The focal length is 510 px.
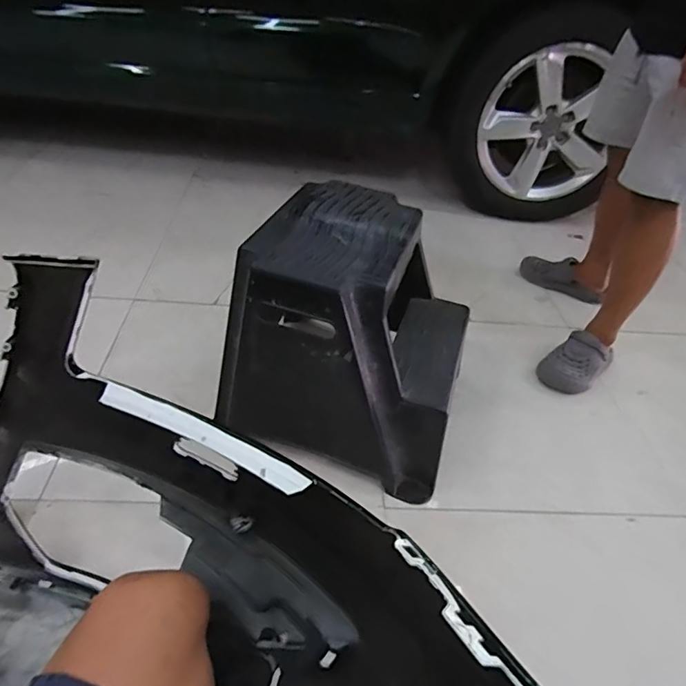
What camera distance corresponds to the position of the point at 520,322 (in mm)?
1407

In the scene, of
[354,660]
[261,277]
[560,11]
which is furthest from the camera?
[560,11]

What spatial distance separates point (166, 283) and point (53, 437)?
87.7 centimetres

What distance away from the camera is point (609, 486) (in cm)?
101.5

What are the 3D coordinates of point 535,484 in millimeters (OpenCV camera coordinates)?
(380, 281, 1005)

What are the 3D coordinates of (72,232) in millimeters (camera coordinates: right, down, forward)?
(-792, -323, 1489)

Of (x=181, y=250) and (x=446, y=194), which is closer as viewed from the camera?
(x=181, y=250)

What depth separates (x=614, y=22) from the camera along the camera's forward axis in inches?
60.96

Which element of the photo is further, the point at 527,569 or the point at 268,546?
the point at 527,569

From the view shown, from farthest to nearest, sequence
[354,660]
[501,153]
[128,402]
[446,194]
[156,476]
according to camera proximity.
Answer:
[446,194], [501,153], [156,476], [128,402], [354,660]

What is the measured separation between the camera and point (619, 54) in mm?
1192

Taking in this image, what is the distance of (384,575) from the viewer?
50.7 centimetres

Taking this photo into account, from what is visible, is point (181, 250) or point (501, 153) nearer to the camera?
point (181, 250)

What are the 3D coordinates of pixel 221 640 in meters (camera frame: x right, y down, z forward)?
(-0.126, 0.308, 0.527)

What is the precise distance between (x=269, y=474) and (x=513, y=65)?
5.774 feet

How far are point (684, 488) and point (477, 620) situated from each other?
90.8 centimetres

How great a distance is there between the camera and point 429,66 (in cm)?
182.3

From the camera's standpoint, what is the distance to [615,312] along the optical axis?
48.40 inches

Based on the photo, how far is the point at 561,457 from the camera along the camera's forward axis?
1.062 m

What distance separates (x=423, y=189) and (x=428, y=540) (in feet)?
6.120

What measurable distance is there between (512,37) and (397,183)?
0.845m

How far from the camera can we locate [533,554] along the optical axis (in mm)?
866

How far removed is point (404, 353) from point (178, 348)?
0.553 m
